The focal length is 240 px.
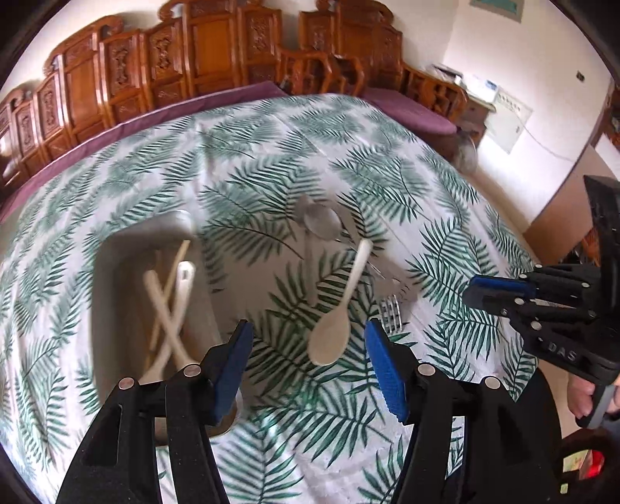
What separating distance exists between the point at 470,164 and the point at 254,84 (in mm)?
1553

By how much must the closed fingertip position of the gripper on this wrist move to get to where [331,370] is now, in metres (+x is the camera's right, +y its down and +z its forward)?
(0.019, 0.061, 0.068)

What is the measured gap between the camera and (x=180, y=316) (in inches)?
7.69

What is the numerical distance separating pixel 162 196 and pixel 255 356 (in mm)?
269

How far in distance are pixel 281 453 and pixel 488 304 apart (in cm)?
20.1

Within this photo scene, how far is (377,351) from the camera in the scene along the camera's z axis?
0.100 m

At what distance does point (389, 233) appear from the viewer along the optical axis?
296mm

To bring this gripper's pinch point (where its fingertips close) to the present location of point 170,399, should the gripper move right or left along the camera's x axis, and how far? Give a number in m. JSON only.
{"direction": "left", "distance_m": 0.044}

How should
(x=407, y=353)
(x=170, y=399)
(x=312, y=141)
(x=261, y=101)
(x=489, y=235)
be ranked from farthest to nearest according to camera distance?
(x=261, y=101)
(x=312, y=141)
(x=489, y=235)
(x=407, y=353)
(x=170, y=399)

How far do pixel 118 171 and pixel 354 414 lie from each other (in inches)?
21.41

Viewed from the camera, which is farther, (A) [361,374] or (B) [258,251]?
(B) [258,251]

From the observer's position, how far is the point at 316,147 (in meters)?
0.397

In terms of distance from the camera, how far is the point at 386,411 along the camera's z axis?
179 mm

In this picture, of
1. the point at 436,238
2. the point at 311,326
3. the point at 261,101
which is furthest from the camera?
the point at 261,101

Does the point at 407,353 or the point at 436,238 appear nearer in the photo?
the point at 407,353

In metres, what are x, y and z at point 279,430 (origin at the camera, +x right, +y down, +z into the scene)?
(-0.026, 0.139, 0.164)

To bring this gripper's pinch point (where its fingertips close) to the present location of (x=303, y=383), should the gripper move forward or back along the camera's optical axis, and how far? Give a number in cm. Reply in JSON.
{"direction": "forward", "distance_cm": 5.9}

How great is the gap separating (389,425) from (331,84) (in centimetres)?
86.9

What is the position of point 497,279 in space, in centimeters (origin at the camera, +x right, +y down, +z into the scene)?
(15.0, 1.3, 14.7)

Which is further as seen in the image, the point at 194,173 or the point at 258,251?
the point at 194,173

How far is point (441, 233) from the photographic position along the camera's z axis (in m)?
0.310

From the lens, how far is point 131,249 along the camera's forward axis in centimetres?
21.4

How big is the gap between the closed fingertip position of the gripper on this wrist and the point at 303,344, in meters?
0.089

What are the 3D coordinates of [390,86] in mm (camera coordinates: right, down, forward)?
(524, -1160, 1173)

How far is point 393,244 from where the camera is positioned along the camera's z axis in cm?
28.7

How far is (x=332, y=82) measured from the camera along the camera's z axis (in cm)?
61.7

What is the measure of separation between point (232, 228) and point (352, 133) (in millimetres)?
348
